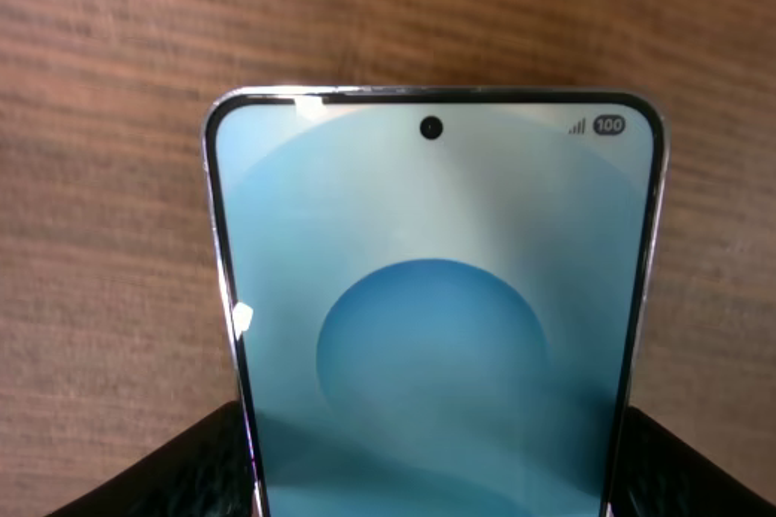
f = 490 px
### Fingertips: closer than 0.05 metres to the phone at pixel 434,318? Answer yes or no.
Yes.

